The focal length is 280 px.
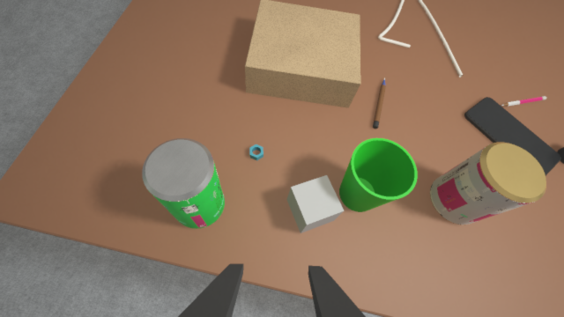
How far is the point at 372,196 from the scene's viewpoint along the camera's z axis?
30.9 cm

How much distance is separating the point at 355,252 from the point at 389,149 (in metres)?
0.139

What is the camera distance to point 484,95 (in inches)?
19.97

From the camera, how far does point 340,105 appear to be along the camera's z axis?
46.3cm

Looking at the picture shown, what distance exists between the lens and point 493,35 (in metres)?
0.584

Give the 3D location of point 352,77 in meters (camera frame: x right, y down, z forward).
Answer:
(0.105, -0.121, 0.418)

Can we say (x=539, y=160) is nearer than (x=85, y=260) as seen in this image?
Yes

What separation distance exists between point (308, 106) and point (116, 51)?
337 millimetres

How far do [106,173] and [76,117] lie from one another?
109 mm

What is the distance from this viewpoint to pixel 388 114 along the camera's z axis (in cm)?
46.9

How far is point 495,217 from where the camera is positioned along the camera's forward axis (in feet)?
1.325

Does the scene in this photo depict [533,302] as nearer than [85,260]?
Yes

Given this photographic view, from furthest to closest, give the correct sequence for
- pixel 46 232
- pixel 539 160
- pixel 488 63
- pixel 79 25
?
pixel 79 25
pixel 488 63
pixel 539 160
pixel 46 232

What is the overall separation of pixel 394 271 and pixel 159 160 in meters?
0.309

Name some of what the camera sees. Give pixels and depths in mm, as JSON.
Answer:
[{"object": "nut", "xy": [256, 148], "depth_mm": 413}, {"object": "cube", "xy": [314, 203], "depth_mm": 338}, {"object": "phone", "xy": [510, 131], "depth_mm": 465}, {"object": "can", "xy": [488, 184], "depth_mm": 308}, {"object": "box", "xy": [304, 54], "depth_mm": 429}, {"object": "pen", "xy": [379, 105], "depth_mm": 465}]

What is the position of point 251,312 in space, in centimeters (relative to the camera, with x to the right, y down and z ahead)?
(-11.6, 58.9, 108.1)

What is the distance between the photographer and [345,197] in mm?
375

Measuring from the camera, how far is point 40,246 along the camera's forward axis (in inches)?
43.93
